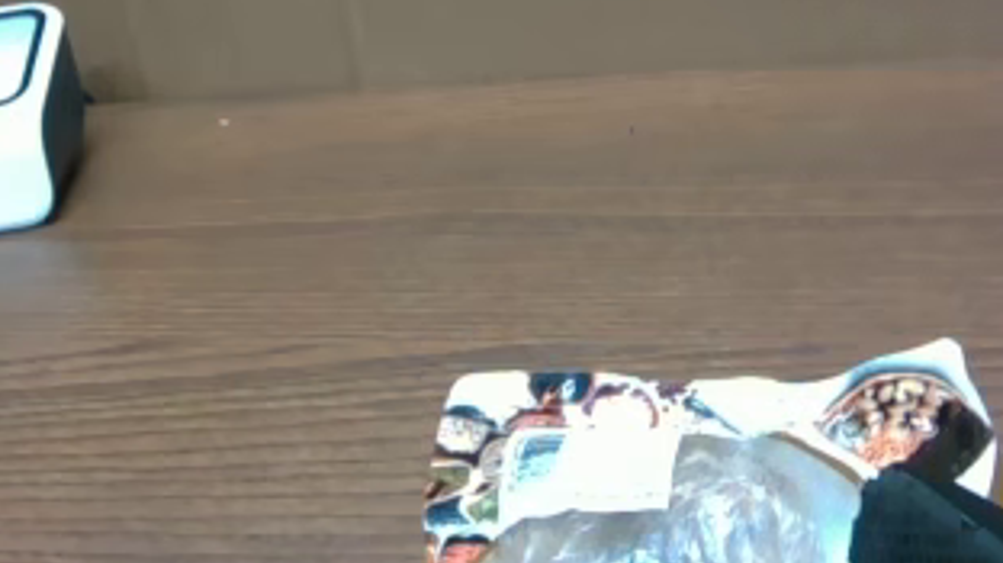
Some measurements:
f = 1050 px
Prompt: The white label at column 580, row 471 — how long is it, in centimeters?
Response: 4.5 cm

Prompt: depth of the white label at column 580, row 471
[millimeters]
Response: 277 mm

